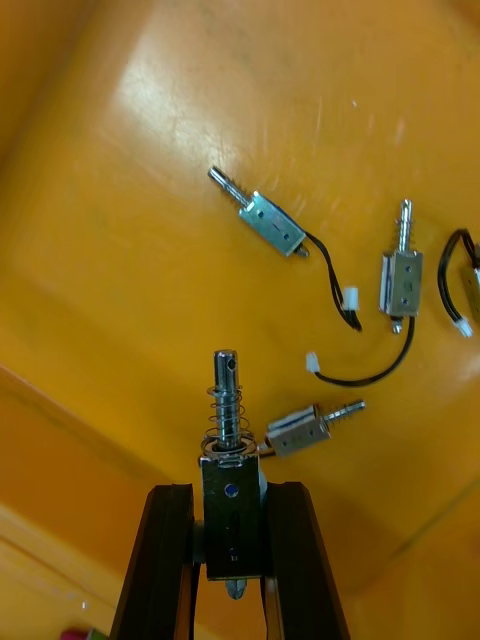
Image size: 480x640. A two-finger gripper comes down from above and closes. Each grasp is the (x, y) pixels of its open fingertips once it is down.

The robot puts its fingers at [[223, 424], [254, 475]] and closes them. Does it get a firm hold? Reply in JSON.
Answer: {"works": false, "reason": "misses"}

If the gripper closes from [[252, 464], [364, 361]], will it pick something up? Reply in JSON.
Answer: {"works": false, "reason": "blocked"}

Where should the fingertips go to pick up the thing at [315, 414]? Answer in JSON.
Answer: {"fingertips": [[301, 390], [329, 444]]}

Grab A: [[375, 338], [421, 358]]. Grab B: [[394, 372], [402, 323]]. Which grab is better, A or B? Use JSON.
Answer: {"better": "A", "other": "slips"}

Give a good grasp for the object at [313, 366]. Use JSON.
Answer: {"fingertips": [[279, 345], [425, 368]]}

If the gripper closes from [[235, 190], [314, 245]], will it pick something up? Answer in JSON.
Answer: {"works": true}

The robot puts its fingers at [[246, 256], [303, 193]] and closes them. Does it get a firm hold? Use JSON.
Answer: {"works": true}

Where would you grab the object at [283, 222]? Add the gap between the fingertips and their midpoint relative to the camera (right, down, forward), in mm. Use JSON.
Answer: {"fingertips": [[246, 253], [298, 193]], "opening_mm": 37, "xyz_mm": [20, -41, 187]}

